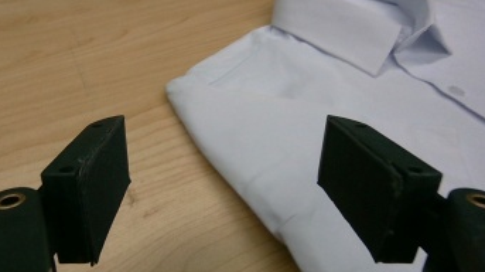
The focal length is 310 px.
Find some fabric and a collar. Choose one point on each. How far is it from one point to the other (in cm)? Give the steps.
Fabric: pixel (374, 54), depth ≈ 25.1 cm
Collar: pixel (354, 33), depth ≈ 25.6 cm
Difference in the image plane ≈ 2.4 cm
Depth difference = 25.6 - 25.1 = 0.5 cm
Total distance = √(difference in the image plane² + depth difference²) = √(2.4² + 0.5²) = 2.5 cm
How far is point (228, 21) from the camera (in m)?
0.31
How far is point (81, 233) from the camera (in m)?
0.07
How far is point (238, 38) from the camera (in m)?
0.29
